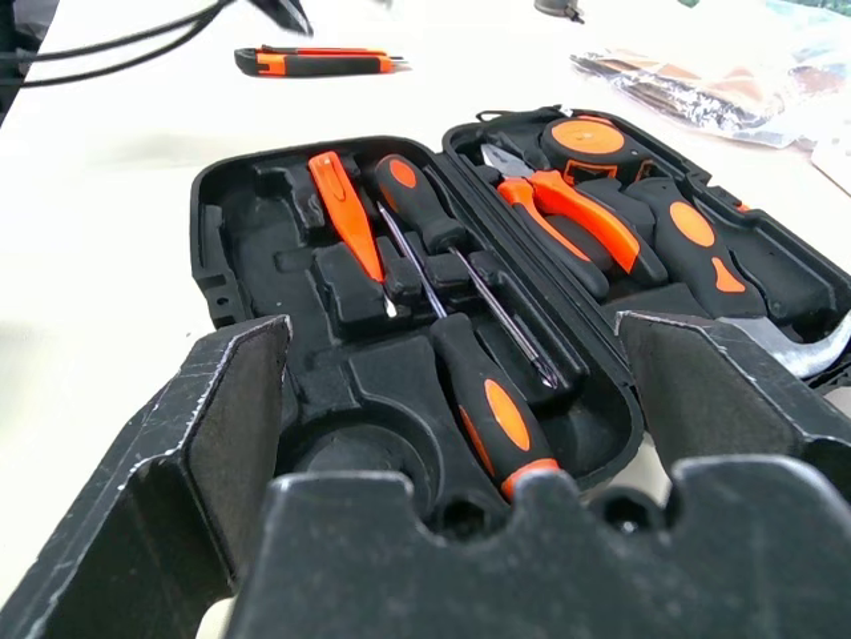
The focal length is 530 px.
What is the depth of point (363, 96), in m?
0.437
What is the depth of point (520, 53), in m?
0.539
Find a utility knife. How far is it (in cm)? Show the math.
Position in the image: (317, 60)
Opposite edges: (236, 61), (403, 61)
Size in pixels = 403 − 236 = 167 px
Physical size ≈ 15.2 cm
Depth = focal length × physical size ÷ size in pixels = 530 × 15.2 ÷ 167 = 48.2 cm
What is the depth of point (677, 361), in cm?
7.9
